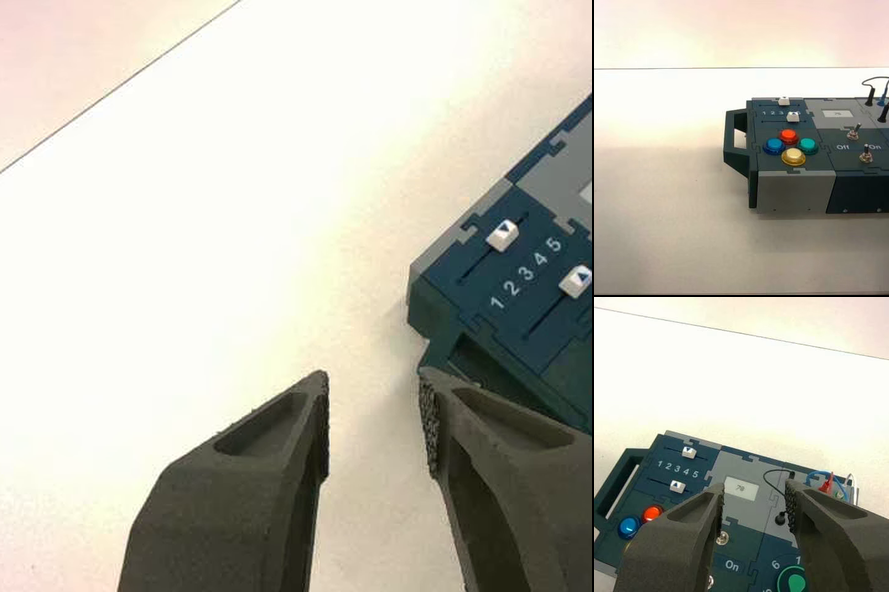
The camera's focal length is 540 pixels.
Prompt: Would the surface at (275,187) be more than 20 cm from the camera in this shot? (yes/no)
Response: Yes.

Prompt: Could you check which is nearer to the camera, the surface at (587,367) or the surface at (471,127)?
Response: The surface at (587,367).

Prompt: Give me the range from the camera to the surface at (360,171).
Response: 49.6 cm.

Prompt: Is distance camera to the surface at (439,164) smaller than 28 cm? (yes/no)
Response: No.

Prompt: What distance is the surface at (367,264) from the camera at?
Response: 46.1 cm.

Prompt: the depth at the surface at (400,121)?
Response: 50.9 cm.

